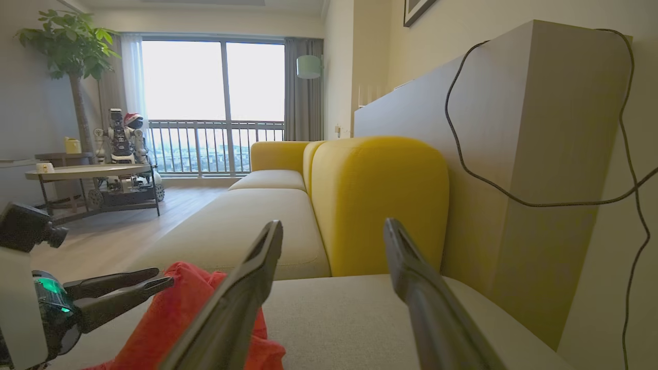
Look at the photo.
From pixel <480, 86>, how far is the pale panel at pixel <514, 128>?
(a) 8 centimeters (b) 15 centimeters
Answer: b
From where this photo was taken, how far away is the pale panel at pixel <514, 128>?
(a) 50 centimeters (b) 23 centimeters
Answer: a
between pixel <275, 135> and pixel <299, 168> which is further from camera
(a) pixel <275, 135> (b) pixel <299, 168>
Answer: a
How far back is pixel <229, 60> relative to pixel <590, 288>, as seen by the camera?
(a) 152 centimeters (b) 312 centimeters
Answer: b
